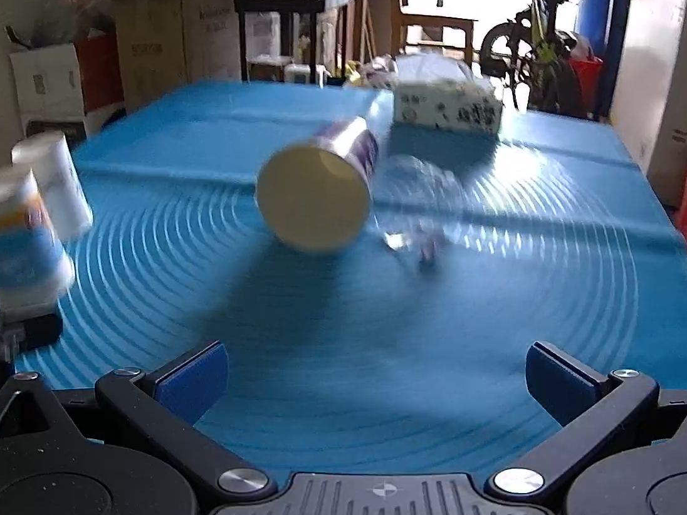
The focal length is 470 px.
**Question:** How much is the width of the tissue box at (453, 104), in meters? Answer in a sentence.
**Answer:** To grasp the tissue box at (453, 104), the gripper must open about 0.056 meters.

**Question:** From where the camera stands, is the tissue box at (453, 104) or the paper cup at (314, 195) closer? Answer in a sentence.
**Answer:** Comparing how far the tissue box at (453, 104) and the paper cup at (314, 195) are from the camera, the nearer is the paper cup.

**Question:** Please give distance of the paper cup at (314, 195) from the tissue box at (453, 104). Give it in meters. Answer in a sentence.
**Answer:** Measured in 3D, the distance from the paper cup at (314, 195) to the tissue box at (453, 104) is 0.278 meters.

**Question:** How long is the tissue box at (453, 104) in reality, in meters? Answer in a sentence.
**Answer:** Along its longest axis, the tissue box at (453, 104) measures 0.127 meters.

